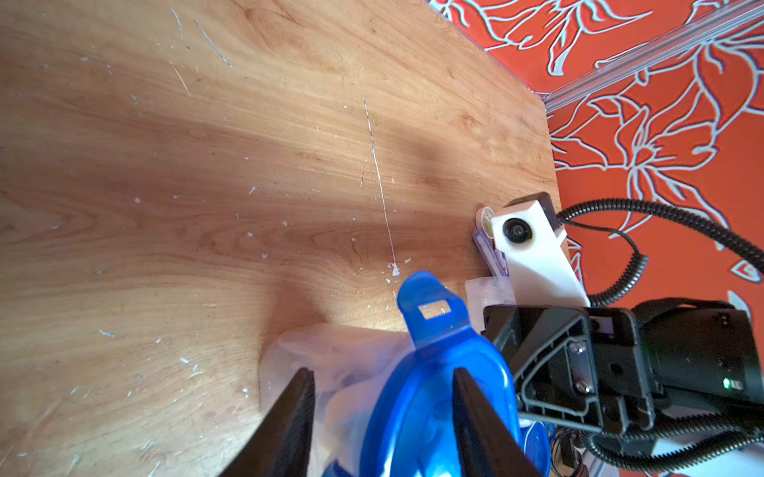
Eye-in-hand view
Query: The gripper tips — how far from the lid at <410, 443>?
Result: 1.8 cm
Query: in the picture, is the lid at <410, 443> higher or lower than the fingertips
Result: lower
